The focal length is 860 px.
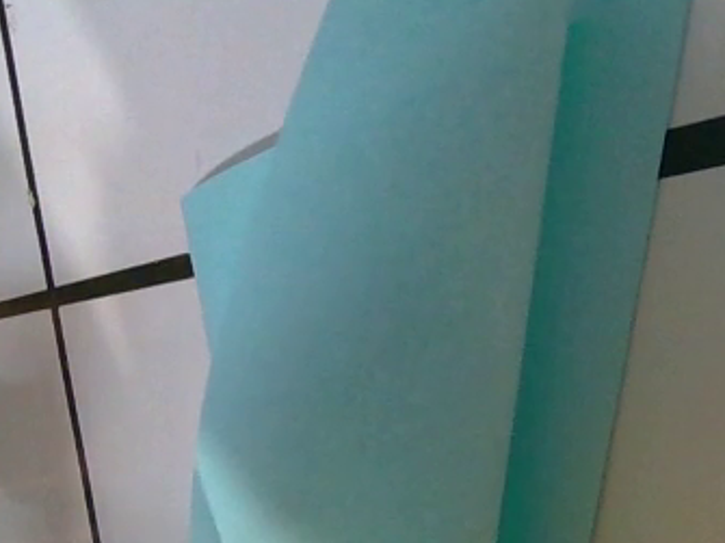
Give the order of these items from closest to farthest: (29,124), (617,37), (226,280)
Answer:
(617,37) → (226,280) → (29,124)

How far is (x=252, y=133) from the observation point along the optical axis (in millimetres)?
118

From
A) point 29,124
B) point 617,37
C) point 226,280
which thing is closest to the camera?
point 617,37

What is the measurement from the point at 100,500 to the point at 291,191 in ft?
0.35

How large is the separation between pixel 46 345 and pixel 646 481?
5.45 inches

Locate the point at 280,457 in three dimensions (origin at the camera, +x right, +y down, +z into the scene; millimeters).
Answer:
(-9, 20, 89)

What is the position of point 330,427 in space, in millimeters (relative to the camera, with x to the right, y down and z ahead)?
(-3, 16, 87)

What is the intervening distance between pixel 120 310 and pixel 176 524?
4.0 centimetres

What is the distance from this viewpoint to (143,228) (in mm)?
144

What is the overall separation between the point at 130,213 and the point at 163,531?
57 millimetres

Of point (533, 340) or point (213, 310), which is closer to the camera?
point (533, 340)

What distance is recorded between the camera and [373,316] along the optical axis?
0.276 feet

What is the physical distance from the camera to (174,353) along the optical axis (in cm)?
14.1

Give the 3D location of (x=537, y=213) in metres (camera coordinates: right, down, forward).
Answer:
(0.016, -0.005, 0.078)

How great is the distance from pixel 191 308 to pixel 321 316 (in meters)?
0.05

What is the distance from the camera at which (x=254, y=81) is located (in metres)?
0.12

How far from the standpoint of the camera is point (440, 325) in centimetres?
8.1

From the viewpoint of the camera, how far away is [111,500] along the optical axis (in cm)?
16.6

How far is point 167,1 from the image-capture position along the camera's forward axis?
5.15 inches

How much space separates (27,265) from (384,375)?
124mm

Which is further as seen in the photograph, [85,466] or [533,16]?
[85,466]

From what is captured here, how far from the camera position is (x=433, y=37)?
0.08 meters
